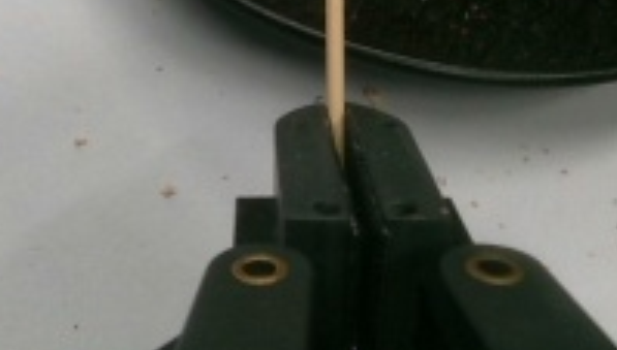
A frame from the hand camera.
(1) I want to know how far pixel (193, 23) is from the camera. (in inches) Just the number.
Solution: 6.9
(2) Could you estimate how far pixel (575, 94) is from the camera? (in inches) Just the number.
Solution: 7.1
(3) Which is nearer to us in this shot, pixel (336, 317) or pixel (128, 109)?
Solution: pixel (336, 317)
